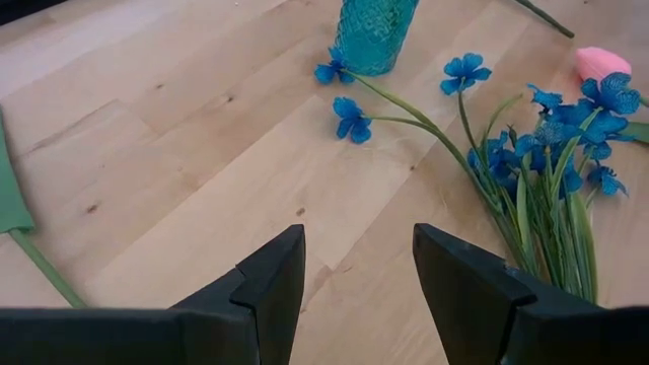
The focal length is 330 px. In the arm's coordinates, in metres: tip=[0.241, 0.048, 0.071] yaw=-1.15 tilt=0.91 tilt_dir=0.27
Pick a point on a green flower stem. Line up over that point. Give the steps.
Green flower stem: pixel (560, 26)
Going straight down, the gripper lands at: (317, 301)
Gap right in the picture ~ 0.253 m
Gap up in the picture ~ 0.284 m
Picture right, in the arm's axes = (cos(yaw), sin(yaw)) = (cos(-1.15), sin(-1.15)) = (0.408, -0.913)
Picture up, in the arm's axes = (-sin(yaw), cos(yaw)) = (0.913, 0.408)
Move = gap right * picture right + gap up * picture up = 0.253 * (0.408, -0.913) + 0.284 * (0.913, 0.408) = (0.363, -0.115) m
New position = tip + move = (0.241, 0.048) + (0.363, -0.115) = (0.604, -0.067) m
Distance to move = sqrt(0.363**2 + (-0.115)**2) = 0.381 m
Lined up before the move (within 0.02 m)? 0.381 >= 0.02, so no
